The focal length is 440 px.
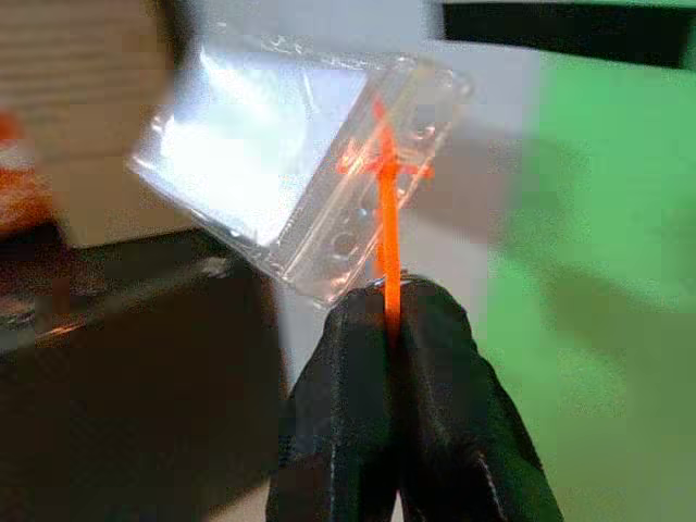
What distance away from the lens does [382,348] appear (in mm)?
71

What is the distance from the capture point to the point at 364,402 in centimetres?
6.1

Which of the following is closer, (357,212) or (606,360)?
(357,212)

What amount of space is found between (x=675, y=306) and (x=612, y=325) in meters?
0.03

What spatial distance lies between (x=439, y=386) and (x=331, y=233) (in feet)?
0.23

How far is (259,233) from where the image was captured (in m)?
0.14

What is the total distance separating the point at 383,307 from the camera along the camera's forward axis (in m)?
0.09

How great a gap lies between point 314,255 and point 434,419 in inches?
2.95

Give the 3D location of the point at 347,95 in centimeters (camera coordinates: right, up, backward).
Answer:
(0.0, 4.8, -13.2)

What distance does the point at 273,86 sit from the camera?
0.498 ft

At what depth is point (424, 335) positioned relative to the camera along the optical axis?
0.235 ft

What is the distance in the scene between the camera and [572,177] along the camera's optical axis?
0.640ft

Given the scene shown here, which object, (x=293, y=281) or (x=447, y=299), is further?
(x=293, y=281)

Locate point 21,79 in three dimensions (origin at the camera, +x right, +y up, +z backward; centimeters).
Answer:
(-32.9, 17.9, -44.9)

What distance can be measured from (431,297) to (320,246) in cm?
4.9

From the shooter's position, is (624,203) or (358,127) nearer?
(358,127)

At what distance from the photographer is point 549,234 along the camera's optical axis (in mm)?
214
